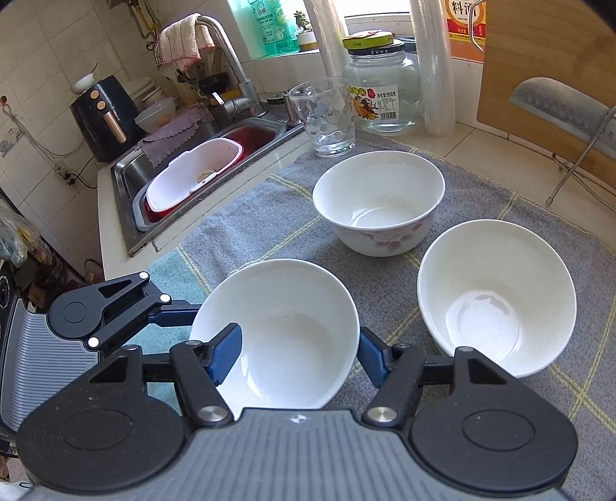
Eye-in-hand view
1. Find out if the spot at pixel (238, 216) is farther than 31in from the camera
no
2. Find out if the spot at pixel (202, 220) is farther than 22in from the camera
no
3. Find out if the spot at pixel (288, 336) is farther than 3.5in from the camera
yes
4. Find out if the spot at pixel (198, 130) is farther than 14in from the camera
yes
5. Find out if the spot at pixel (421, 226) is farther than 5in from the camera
yes
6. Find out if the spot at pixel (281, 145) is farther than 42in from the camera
no
